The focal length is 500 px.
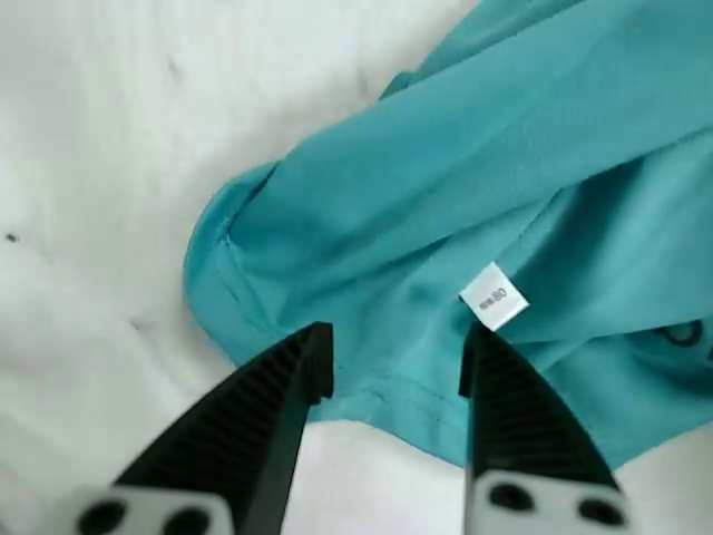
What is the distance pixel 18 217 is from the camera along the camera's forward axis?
0.186 m

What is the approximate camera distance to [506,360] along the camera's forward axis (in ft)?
0.370

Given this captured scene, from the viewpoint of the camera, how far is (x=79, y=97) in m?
0.179

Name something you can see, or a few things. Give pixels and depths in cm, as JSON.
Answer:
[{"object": "small white label", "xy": [495, 297], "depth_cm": 16.6}]

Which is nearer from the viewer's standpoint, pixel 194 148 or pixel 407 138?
pixel 407 138

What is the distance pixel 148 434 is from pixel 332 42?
15.4cm

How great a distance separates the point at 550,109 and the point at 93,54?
0.506 ft

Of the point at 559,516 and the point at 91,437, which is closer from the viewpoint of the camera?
the point at 559,516

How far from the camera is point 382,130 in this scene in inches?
5.59

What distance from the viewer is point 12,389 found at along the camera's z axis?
0.163 metres

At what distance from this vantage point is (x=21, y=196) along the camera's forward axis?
18.5cm

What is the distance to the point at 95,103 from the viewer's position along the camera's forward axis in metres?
0.179

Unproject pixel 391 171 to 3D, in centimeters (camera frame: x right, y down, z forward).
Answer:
(1.0, -2.8, 14.6)

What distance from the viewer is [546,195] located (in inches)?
5.71

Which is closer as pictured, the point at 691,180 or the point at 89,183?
the point at 691,180

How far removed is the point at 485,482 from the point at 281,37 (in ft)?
0.495

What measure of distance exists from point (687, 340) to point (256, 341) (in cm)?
13.8

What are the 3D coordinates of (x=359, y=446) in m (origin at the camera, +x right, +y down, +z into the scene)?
(0.001, 0.064, 0.180)
